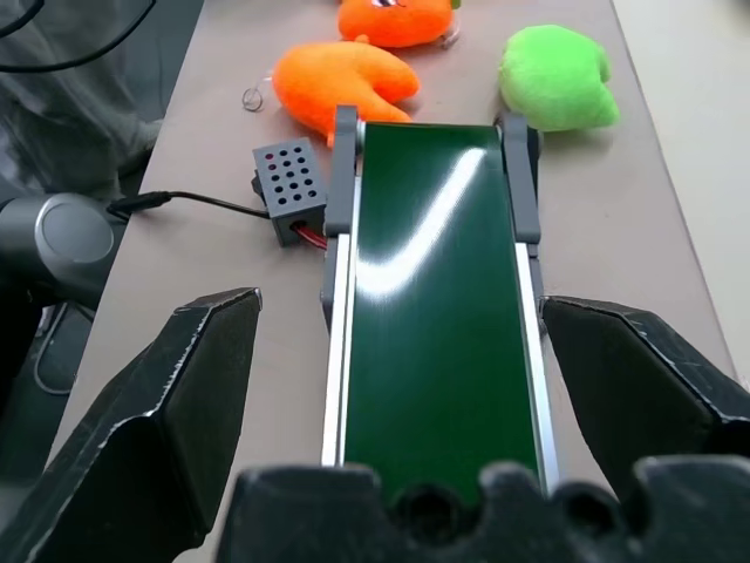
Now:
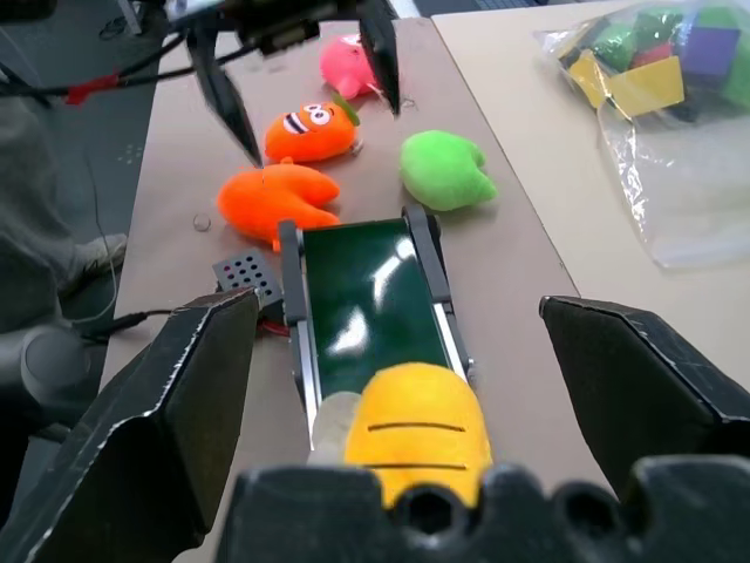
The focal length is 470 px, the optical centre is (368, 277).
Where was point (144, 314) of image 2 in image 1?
[168, 195]
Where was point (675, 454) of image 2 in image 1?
on the gripper
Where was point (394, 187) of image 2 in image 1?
[488, 91]
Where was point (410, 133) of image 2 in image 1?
[522, 25]
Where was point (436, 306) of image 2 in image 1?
[518, 245]
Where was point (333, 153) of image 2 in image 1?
[420, 39]
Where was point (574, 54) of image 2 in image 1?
out of view
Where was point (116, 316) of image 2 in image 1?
[141, 191]
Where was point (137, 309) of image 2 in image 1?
[162, 187]
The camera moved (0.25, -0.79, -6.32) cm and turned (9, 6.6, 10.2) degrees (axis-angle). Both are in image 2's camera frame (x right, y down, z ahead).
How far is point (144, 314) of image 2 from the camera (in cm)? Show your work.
In image 1: (168, 195)
Lens distortion: small
Without the rotation = (168, 195) rotated by (-9, -6.6, -10.2) degrees = (97, 310)
Parallax in x = 97 - 144 = -47 px
Pixels from centre = 97 - 368 = -271 px
Depth = (focal length * move right - pixels from centre * move ahead) / parallax = (470 * 0.25 - (-271) * (-6.32)) / (-47) = (117.5 - 1712.72) / (-47) = -1595.22 / (-47) = 33.9 cm
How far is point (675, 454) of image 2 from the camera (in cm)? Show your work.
In image 1: it moves with the camera, so can't triangulate
Depth ≈ 6.4 cm
